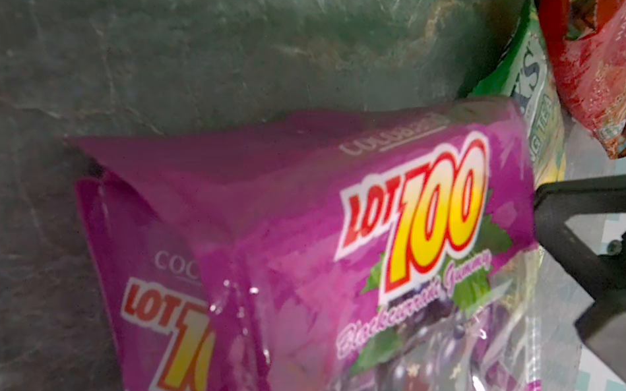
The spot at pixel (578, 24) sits 0.287 m from the camera.
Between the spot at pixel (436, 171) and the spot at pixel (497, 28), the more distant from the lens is the spot at pixel (497, 28).
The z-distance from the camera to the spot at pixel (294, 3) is 0.151 m.
